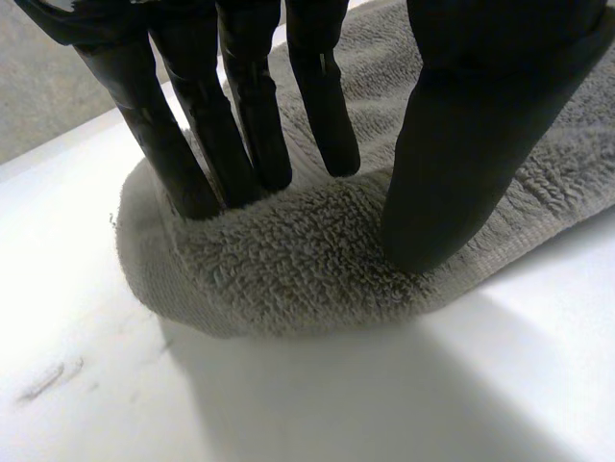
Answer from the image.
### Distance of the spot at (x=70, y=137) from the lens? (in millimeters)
556 millimeters

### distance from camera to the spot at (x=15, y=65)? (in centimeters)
53.4 centimeters

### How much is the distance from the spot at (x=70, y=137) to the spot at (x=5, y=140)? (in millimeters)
103 millimeters

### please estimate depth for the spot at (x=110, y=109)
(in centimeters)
60.6 centimeters

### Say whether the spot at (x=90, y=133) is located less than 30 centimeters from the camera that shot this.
no

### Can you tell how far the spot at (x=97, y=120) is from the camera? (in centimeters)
57.5 centimeters

